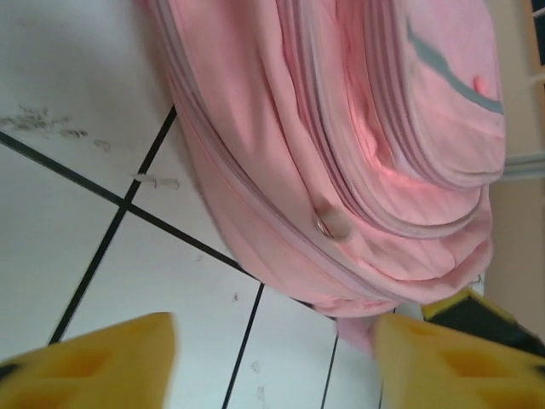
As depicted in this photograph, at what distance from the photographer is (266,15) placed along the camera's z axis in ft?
0.39

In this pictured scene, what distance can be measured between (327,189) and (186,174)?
3.07 inches

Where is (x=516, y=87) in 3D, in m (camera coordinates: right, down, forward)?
(0.466, -0.226, 0.633)

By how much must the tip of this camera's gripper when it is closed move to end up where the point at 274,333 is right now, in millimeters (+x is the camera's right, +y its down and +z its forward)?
(1, 48, 125)

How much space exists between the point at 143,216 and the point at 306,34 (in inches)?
4.15

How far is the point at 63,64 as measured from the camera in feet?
0.45

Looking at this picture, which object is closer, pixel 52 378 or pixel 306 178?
pixel 52 378

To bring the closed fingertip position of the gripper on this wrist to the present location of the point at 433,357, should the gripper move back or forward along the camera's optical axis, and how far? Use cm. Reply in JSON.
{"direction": "back", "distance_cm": 2.7}

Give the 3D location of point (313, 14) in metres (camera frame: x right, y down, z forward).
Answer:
(0.015, -0.068, 0.118)

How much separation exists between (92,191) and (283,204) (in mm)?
82

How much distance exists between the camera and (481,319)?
215mm

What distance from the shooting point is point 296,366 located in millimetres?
233

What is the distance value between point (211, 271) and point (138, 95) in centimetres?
9.7

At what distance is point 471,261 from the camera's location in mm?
225

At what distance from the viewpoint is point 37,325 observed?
12.5 cm

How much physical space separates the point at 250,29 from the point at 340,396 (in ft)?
0.89

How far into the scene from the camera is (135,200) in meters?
0.16

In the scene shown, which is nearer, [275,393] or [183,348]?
[183,348]

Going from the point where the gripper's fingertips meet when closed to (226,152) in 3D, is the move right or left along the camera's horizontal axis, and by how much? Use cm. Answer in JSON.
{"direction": "left", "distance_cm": 2.1}

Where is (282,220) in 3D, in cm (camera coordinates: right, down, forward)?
(0.5, 0.6, 15.5)

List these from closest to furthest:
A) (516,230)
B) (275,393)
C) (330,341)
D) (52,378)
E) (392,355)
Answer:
1. (52,378)
2. (392,355)
3. (275,393)
4. (330,341)
5. (516,230)

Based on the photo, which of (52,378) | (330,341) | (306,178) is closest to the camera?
(52,378)

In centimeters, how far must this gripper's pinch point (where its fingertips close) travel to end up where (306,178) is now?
6.5

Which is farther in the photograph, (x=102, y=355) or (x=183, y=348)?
(x=183, y=348)

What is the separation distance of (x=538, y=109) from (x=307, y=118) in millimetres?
758

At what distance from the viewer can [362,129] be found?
0.14 m

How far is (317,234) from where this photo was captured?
0.15 meters
